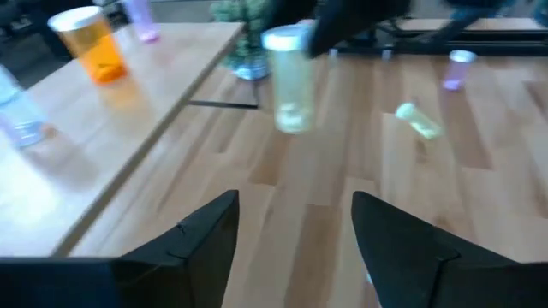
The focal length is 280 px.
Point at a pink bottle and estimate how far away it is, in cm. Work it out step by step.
Location: (461, 56)
Opposite edges: (446, 88), (464, 51)
Size in the image = √((464 - 446)² + (88 - 51)²) = 41 px
True size ≈ 6.3 cm
Depth = focal length × true size / size in the image = 280 × 6.3 / 41 = 43.0 cm
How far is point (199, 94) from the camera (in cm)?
54.3
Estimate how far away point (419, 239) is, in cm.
6.8
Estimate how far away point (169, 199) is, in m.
0.368
